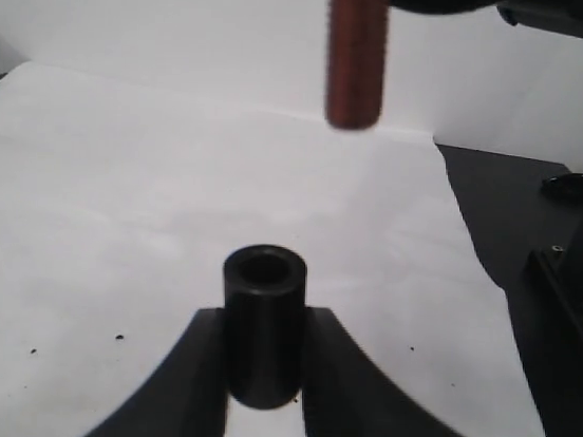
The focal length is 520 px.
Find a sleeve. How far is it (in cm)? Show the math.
Location: (264, 310)
Edge pixels: (265, 244), (265, 409)
Size in the image = 409 - 244 = 165 px
Real size ~ 3.6 cm
Depth = focal length * real size / size in the image = 520 * 3.6 / 165 = 11.3 cm
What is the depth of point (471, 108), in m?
0.642
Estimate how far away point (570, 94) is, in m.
0.615
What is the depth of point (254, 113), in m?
0.669
